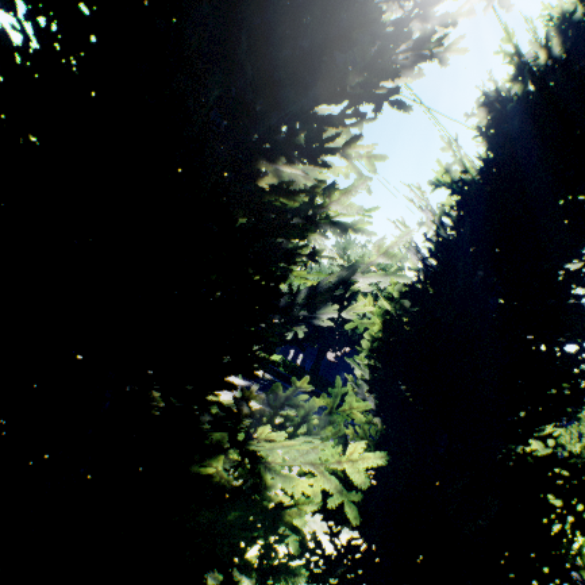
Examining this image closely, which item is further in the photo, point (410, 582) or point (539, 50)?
point (539, 50)

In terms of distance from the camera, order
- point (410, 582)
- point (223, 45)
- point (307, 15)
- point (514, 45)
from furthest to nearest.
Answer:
1. point (514, 45)
2. point (410, 582)
3. point (223, 45)
4. point (307, 15)

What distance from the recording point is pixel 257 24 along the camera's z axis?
154 inches

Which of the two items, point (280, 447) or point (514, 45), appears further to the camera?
point (514, 45)

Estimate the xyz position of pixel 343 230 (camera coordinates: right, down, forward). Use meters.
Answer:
(0.40, -0.45, 3.29)

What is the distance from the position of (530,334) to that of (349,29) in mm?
5708

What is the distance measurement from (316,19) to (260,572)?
151 inches

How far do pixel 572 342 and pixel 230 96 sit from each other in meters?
6.10

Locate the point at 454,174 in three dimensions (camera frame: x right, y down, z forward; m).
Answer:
(2.96, -2.09, 7.81)

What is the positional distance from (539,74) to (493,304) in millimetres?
3870

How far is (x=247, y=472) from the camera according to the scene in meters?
3.67

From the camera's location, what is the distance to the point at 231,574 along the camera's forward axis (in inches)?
99.6

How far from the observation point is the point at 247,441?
3.33 metres

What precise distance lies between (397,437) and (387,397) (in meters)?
0.68

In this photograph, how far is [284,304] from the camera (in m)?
3.86

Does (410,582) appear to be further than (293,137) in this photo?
Yes

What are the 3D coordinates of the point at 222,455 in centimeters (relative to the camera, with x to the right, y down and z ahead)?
(-61, 147, 381)

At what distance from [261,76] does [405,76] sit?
159 centimetres

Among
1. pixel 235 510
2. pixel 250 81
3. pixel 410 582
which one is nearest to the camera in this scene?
pixel 235 510

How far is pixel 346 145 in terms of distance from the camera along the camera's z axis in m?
3.61

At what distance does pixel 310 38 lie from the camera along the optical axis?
3.51 meters

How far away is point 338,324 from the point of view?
37.4 meters

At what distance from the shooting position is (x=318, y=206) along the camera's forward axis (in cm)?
308
